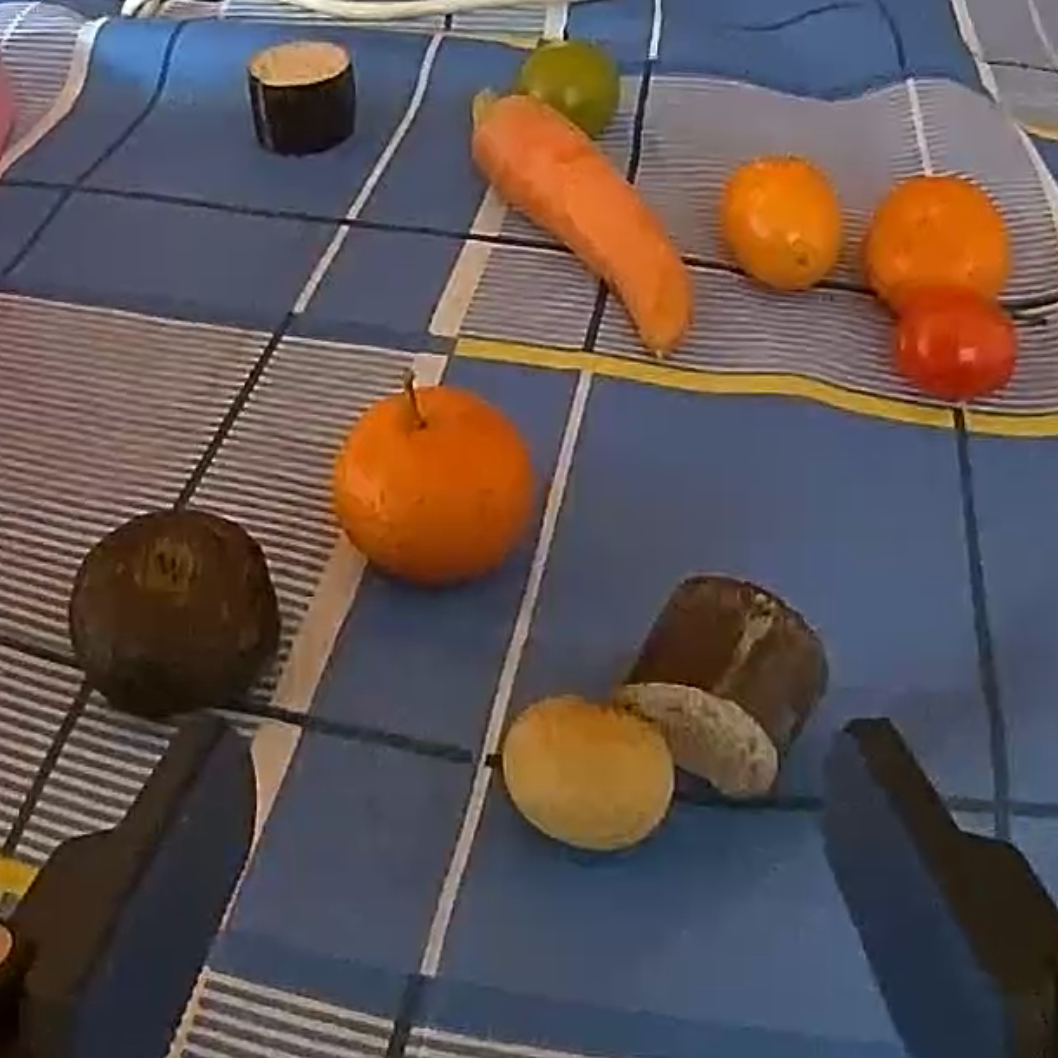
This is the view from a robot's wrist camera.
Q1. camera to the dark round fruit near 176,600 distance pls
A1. 18.1 cm

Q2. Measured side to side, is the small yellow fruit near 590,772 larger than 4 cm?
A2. No

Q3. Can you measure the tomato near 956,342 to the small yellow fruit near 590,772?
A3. 14.3 cm

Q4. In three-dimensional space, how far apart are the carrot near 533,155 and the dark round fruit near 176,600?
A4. 16.1 cm

